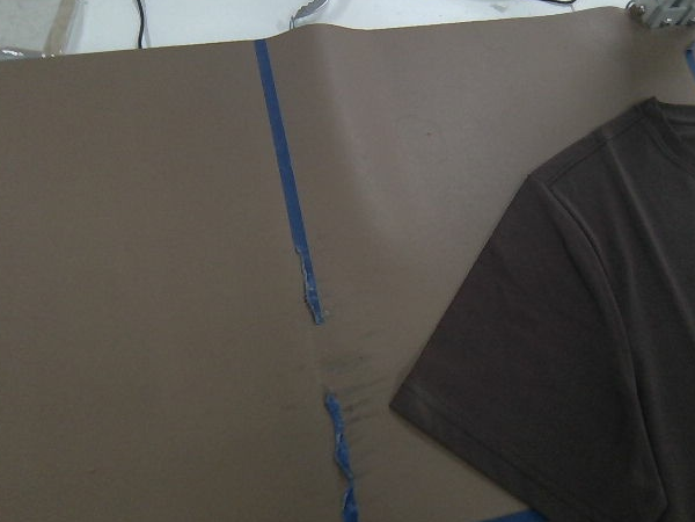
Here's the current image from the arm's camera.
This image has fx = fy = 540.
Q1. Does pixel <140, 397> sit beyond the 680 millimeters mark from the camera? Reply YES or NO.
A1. NO.

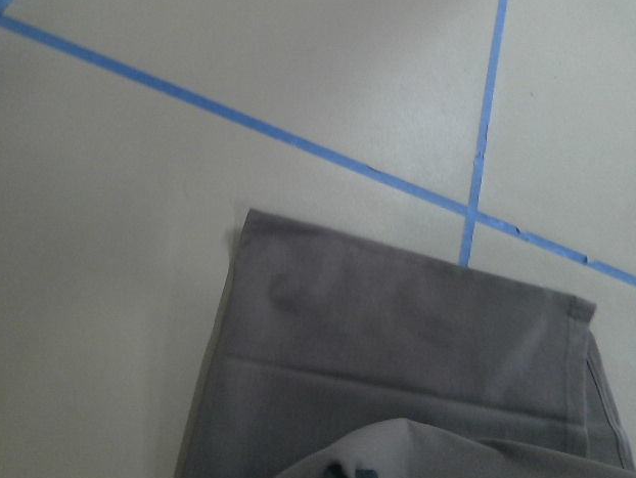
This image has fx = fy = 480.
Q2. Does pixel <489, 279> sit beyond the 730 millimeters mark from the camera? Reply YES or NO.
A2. NO.

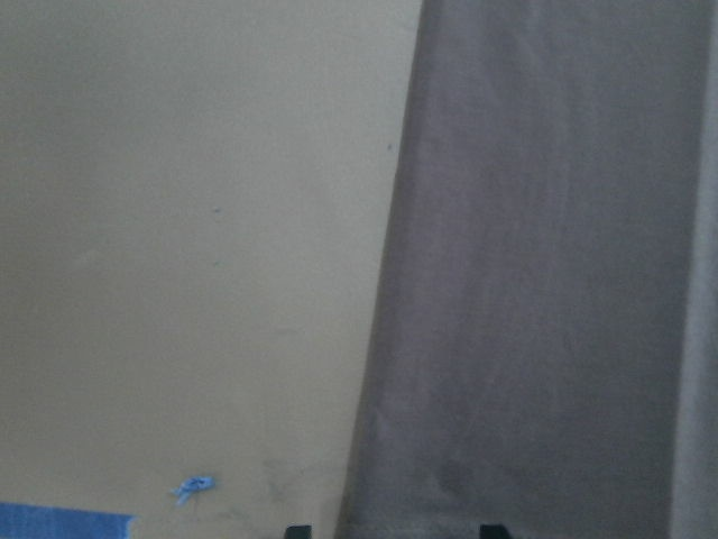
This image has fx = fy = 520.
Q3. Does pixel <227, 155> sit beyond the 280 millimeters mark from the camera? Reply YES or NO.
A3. NO.

